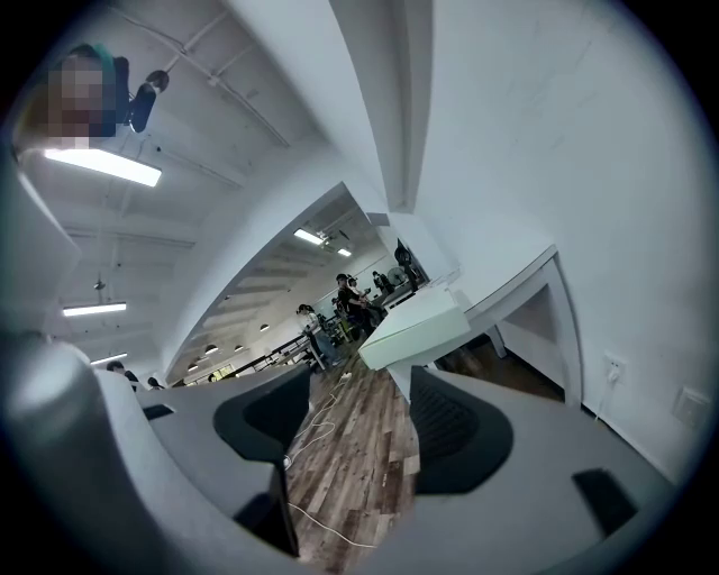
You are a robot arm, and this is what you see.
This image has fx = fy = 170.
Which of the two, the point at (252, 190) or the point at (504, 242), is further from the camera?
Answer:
In this photo, of the point at (252, 190) and the point at (504, 242), the more distant one is the point at (252, 190).
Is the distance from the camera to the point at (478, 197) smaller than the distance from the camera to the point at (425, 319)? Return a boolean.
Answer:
false
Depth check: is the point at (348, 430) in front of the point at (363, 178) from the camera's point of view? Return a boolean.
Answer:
true
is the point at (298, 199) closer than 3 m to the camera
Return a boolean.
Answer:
true
